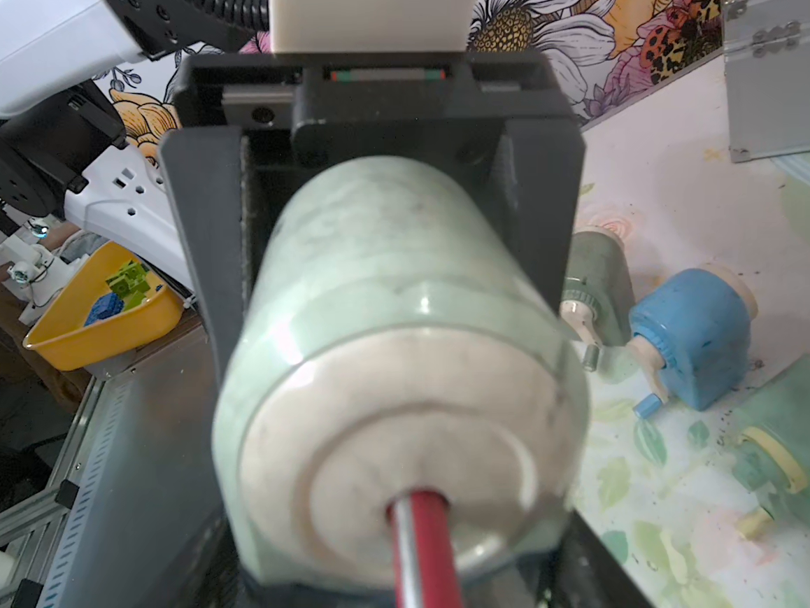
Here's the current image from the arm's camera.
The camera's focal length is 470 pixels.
How far does the blue sharpener near (690, 337) lie from the point of view of this shot?
=> 316 mm
Figure out whether the blue sharpener near (690, 337) lies left or right of the hand.
=> right
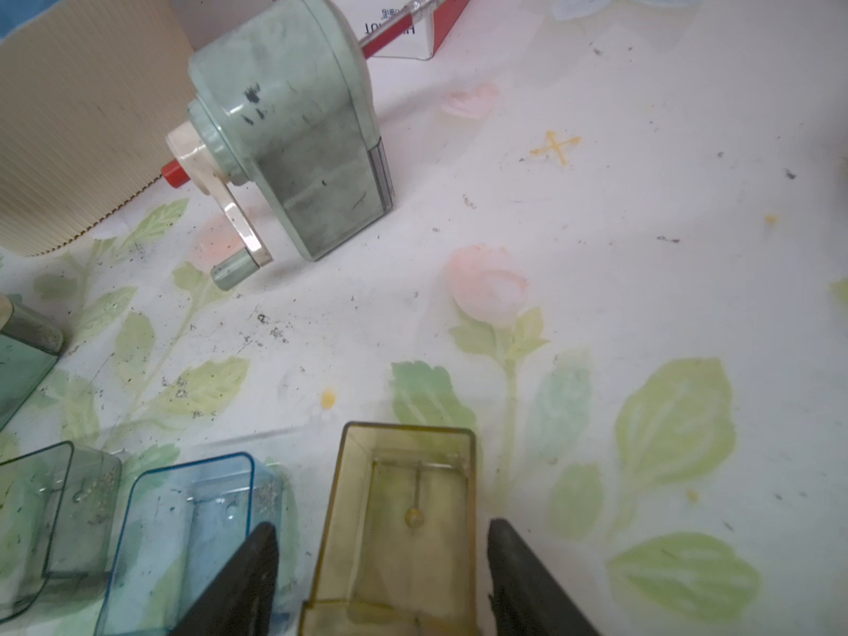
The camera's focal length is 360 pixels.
How far does the yellowish translucent plastic tray near (410, 473) lie from the point of view of this shot?
=> 137 mm
Figure out whether the yellowish translucent plastic tray near (410, 473) lies left or right of the hand.
=> right
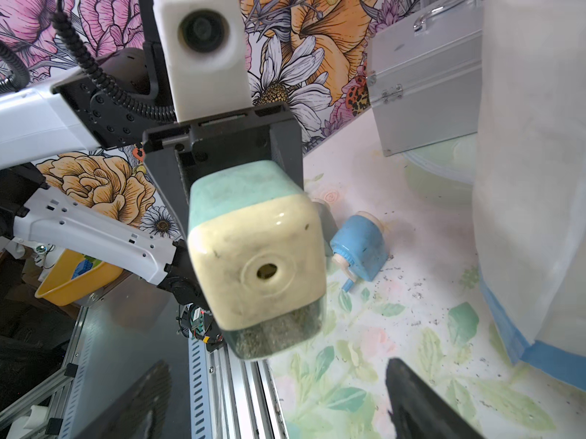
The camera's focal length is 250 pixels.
How far does the sharpener near (255, 258) lie from the point of view of this shot?
=> 91 mm
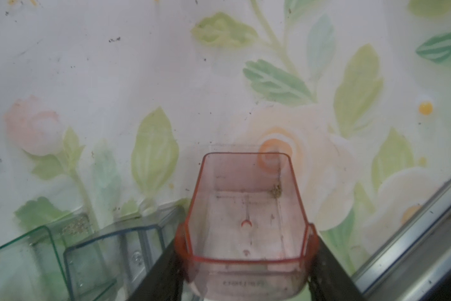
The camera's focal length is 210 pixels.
How far does the shavings near (276, 190) lie from the point of view of this shot?
=> 140 mm
